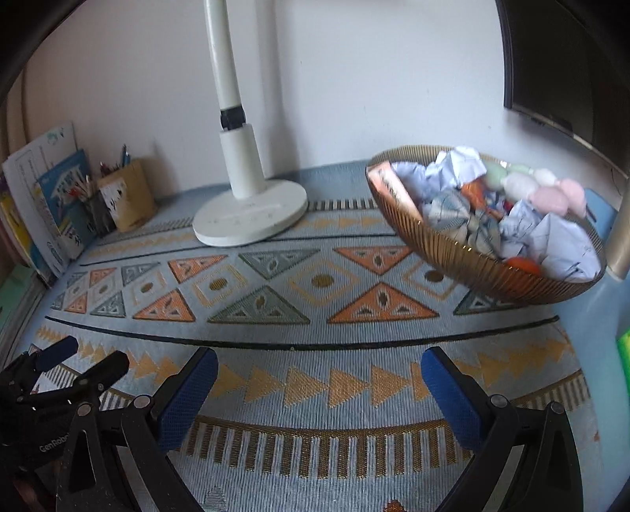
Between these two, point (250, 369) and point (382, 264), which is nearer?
point (250, 369)

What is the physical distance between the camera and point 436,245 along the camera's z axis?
12.3cm

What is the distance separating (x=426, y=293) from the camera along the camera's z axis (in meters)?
0.151

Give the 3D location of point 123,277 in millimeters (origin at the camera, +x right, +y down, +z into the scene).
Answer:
(-219, -2, 209)

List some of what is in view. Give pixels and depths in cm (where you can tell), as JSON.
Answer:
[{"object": "dark monitor", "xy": [559, 67]}, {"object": "ribbed copper bowl", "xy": [464, 251], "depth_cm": 10.5}, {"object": "patterned tablecloth", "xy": [315, 284], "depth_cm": 16.6}]

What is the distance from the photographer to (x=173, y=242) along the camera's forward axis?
242 mm

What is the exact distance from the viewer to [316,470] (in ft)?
0.275

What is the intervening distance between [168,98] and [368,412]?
473 mm

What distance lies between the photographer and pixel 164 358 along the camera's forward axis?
0.456 feet

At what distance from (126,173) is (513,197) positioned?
0.508 m

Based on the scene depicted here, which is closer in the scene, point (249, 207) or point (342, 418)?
point (342, 418)

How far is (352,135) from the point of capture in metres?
0.287

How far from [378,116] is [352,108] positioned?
3.6cm

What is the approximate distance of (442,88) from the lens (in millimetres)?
208

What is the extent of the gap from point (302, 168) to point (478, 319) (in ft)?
0.982

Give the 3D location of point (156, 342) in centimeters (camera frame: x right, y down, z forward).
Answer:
(-12.1, 4.7, 14.9)

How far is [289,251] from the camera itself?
0.196 m

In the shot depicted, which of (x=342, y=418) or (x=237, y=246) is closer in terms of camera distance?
(x=342, y=418)
